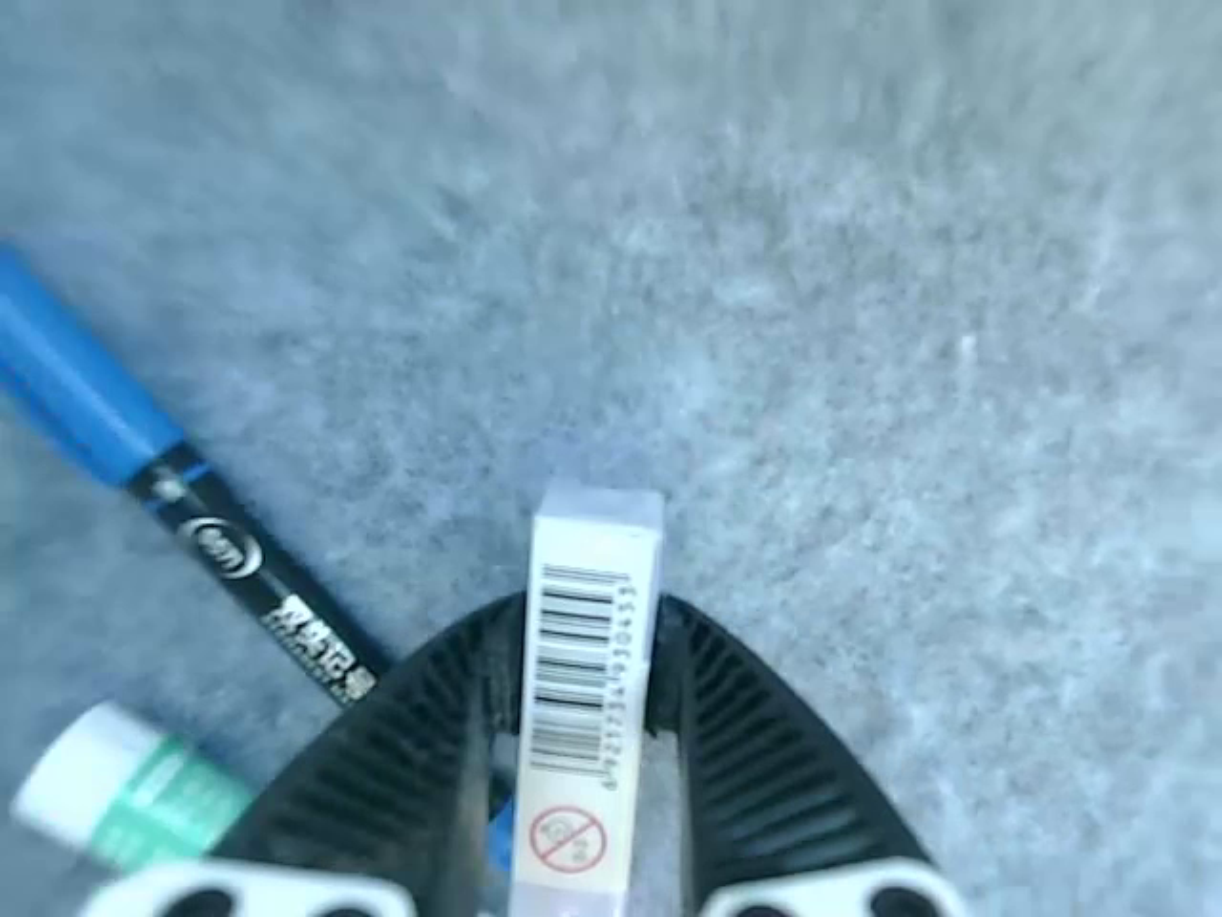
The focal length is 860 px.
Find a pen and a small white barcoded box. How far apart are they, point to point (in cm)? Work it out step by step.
Pen: pixel (134, 430), depth: about 12.1 cm
Small white barcoded box: pixel (587, 673), depth: about 11.5 cm
Gap across the image: about 7.2 cm
Depth gap = 12.1 - 11.5 = 0.6 cm
Total distance = sqrt(gap across the image^2 + depth gap^2) = sqrt(7.2^2 + 0.6^2) = 7.2 cm
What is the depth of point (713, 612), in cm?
13.4
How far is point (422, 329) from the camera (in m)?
0.124
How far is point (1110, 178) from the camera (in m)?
0.114
